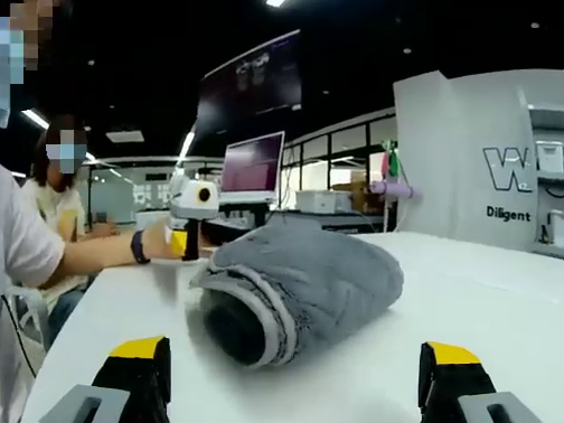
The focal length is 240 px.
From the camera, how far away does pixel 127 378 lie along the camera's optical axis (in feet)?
0.20

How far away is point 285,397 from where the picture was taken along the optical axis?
0.11 m

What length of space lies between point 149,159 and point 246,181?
6119 mm

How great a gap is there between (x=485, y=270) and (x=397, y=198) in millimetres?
2128

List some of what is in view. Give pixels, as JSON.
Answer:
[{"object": "towel", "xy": [299, 287]}]

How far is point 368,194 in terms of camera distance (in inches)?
109.32

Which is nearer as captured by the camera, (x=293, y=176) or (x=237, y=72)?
(x=237, y=72)

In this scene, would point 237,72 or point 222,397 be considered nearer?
point 222,397

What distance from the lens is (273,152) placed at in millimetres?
842

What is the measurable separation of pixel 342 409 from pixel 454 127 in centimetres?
289.4

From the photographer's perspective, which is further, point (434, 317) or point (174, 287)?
point (174, 287)

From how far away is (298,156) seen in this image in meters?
5.74

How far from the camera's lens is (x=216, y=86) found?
0.96m

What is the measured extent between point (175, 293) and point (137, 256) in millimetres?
170

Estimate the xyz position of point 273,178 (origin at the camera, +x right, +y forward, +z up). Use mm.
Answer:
(-29, 826, 116)

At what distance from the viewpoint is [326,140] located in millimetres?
4934

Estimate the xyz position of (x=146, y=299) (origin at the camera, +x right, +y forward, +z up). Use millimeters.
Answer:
(-173, 248, -105)

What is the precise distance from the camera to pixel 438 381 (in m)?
0.06
